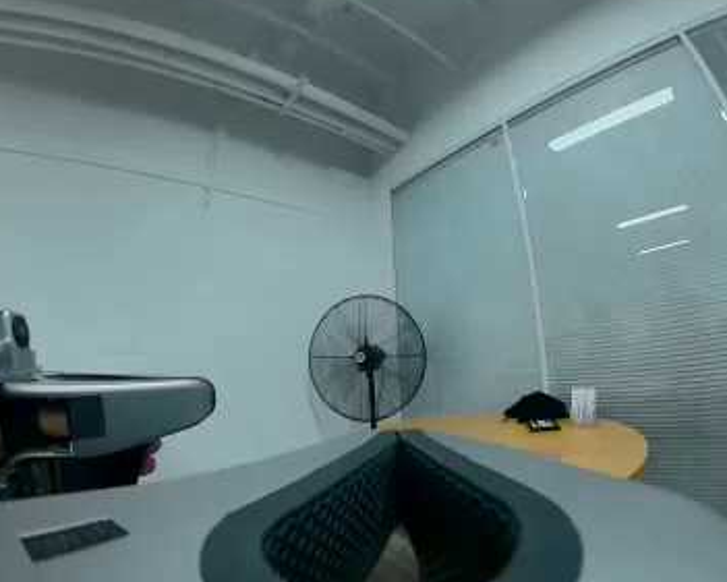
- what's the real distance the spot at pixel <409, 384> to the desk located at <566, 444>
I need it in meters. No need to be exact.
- 1.20 m
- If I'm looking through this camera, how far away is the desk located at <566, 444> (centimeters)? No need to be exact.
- 75 cm
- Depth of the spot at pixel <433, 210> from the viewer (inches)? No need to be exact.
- 77 in
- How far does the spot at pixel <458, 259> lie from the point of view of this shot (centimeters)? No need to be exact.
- 177 cm
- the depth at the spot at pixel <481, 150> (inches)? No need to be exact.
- 66 in
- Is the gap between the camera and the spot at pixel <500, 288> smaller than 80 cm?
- no
